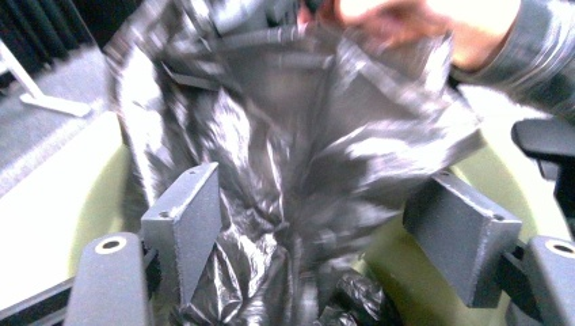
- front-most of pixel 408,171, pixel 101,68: Pixel 408,171
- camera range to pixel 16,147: 1.47 meters
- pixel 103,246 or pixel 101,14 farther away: Pixel 101,14
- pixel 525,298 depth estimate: 0.06 meters
